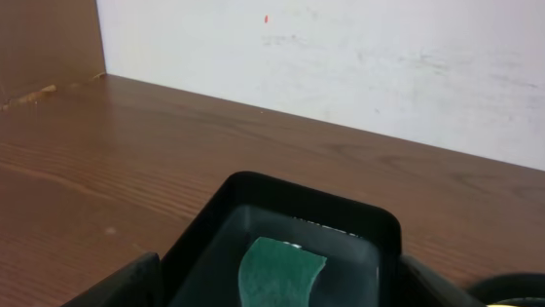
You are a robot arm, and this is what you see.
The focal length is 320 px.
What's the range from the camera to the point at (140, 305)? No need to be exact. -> 8 centimetres
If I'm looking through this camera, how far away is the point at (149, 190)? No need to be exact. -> 38 centimetres
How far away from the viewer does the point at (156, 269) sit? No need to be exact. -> 9 centimetres
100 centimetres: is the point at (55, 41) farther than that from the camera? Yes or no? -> no
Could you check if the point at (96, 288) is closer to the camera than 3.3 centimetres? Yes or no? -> no
